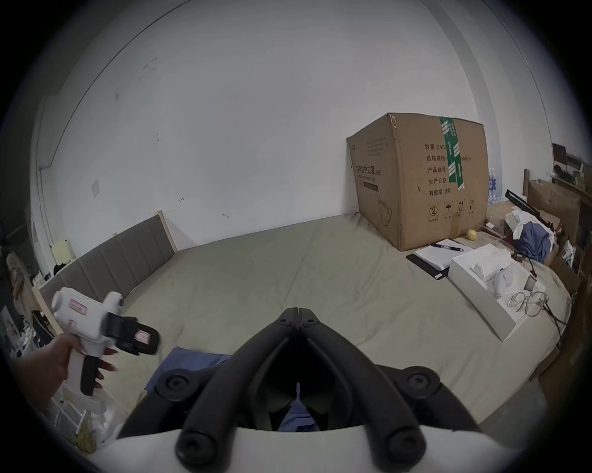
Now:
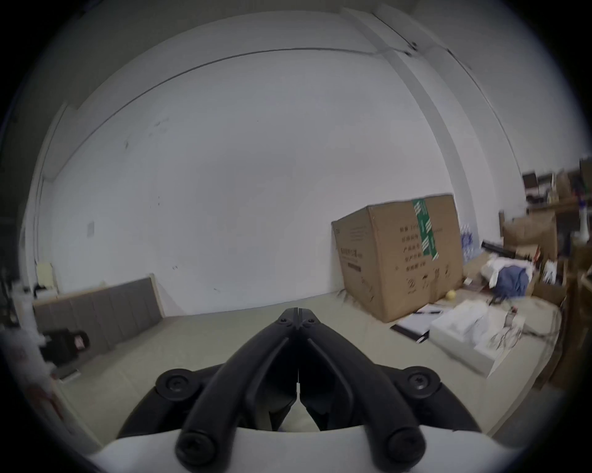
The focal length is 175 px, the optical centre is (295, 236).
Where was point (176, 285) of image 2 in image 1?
[185, 217]
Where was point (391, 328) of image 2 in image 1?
[407, 257]
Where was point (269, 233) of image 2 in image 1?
[277, 151]
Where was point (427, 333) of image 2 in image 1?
[447, 269]
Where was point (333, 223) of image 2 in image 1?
[348, 139]
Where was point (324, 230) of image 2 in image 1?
[338, 149]
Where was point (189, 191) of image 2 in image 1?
[188, 119]
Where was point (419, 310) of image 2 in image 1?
[438, 243]
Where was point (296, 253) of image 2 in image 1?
[307, 170]
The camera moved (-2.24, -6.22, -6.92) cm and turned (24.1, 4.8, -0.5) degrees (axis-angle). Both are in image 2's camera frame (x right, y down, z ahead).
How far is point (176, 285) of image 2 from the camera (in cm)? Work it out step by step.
Match in image 1: (185, 217)
Lens distortion: too large to triangulate
Depth by eye ≈ 116.1 cm
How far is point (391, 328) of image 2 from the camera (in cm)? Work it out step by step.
Match in image 1: (407, 257)
Lens distortion: too large to triangulate
Depth by eye ≈ 55.5 cm
